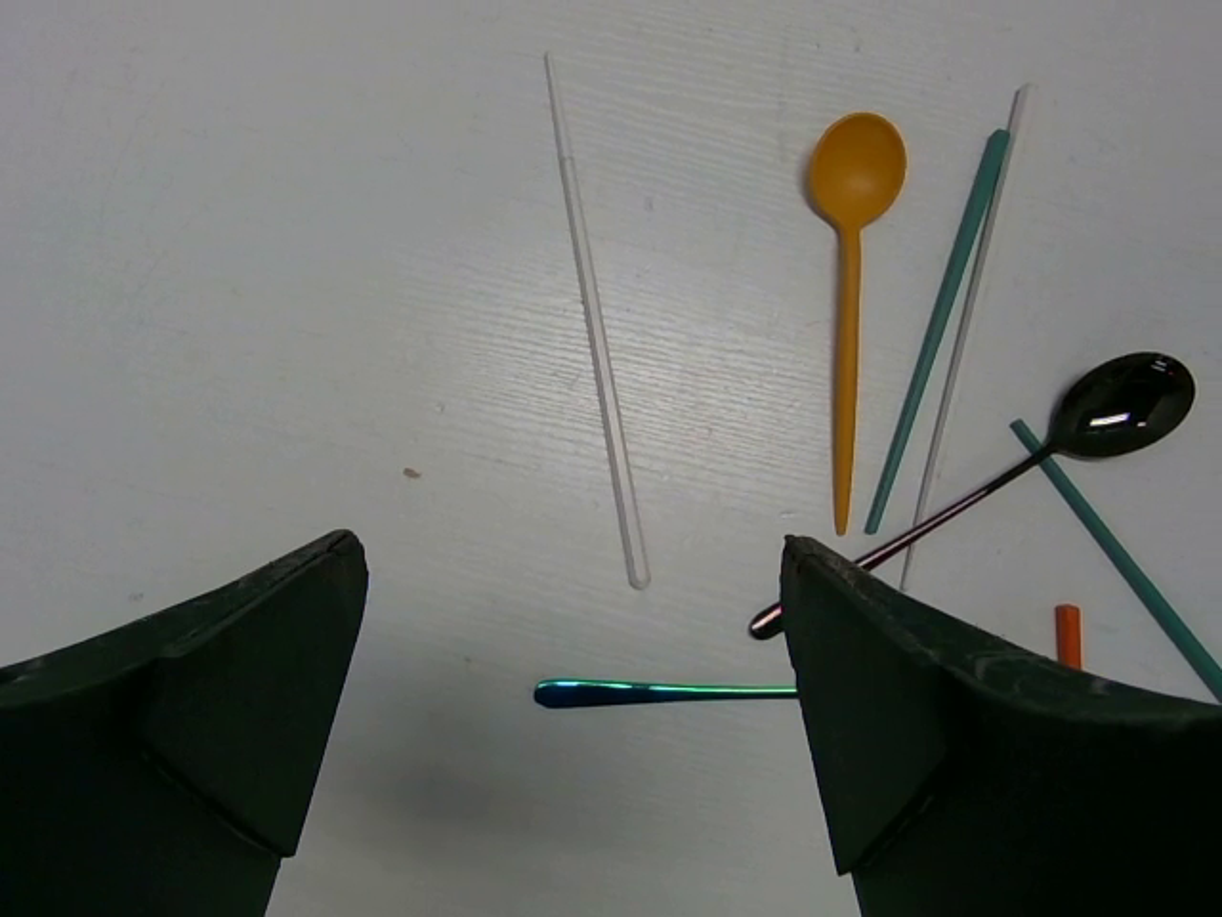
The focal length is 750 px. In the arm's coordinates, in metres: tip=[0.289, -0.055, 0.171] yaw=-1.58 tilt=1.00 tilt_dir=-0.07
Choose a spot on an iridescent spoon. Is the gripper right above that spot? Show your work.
Iridescent spoon: pixel (652, 690)
Going straight down, the gripper lands at: (550, 551)
Gap right in the image ≈ 0.043 m
Gap up in the image ≈ -0.057 m
Image right, in the arm's axes = (cos(yaw), sin(yaw)) = (cos(-1.58), sin(-1.58)) = (-0.009, -1.000)
Image up, in the arm's axes = (-sin(yaw), cos(yaw)) = (1.000, -0.009)
Move = gap right · image right + gap up · image up = 0.043 · (-0.009, -1.000) + (-0.057) · (1.000, -0.009) = (-0.057, -0.042) m
New position = tip + move = (0.289, -0.055) + (-0.057, -0.042) = (0.232, -0.097) m
Distance to move = √((-0.057)² + (-0.042)²) = 0.071 m
Lined up (within 0.02 m)? 0.071 ≥ 0.02, so no
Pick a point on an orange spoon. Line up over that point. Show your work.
Orange spoon: pixel (848, 287)
Going straight down, the gripper lands at: (550, 551)
Gap right in the image ≈ 0.125 m
Gap up in the image ≈ 0.112 m
Image right, in the arm's axes = (cos(yaw), sin(yaw)) = (cos(-1.58), sin(-1.58)) = (-0.009, -1.000)
Image up, in the arm's axes = (-sin(yaw), cos(yaw)) = (1.000, -0.009)
Move = gap right · image right + gap up · image up = 0.125 · (-0.009, -1.000) + 0.112 · (1.000, -0.009) = (0.111, -0.126) m
New position = tip + move = (0.289, -0.055) + (0.111, -0.126) = (0.400, -0.181) m
Distance to move = √(0.111² + (-0.126)²) = 0.168 m
Already lined up (within 0.02 m)? 0.168 ≥ 0.02, so no
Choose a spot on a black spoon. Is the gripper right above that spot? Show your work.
Black spoon: pixel (1117, 405)
Going straight down, the gripper lands at: (550, 551)
Gap right in the image ≈ 0.231 m
Gap up in the image ≈ 0.060 m
Image right, in the arm's axes = (cos(yaw), sin(yaw)) = (cos(-1.58), sin(-1.58)) = (-0.009, -1.000)
Image up, in the arm's axes = (-sin(yaw), cos(yaw)) = (1.000, -0.009)
Move = gap right · image right + gap up · image up = 0.231 · (-0.009, -1.000) + 0.060 · (1.000, -0.009) = (0.058, -0.232) m
New position = tip + move = (0.289, -0.055) + (0.058, -0.232) = (0.347, -0.287) m
Distance to move = √(0.058² + (-0.232)²) = 0.239 m
Lined up (within 0.02 m)? 0.239 ≥ 0.02, so no
